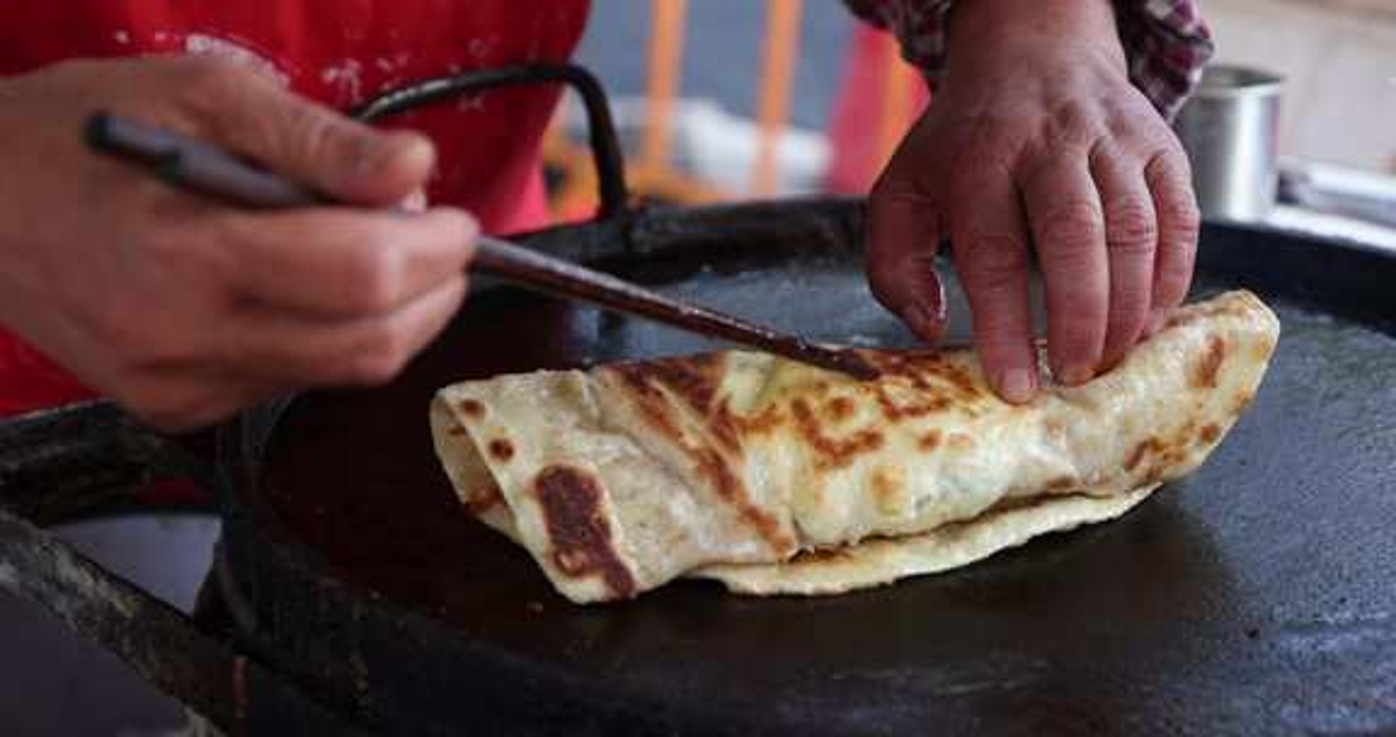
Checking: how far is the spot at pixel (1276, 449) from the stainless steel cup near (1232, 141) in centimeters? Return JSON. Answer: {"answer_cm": 34.1}
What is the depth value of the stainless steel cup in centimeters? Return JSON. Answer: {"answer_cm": 116.1}
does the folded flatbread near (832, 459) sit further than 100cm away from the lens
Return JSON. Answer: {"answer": false}
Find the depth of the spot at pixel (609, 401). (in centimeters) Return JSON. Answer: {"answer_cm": 80.2}
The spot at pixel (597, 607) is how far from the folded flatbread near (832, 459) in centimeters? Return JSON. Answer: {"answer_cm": 9.7}
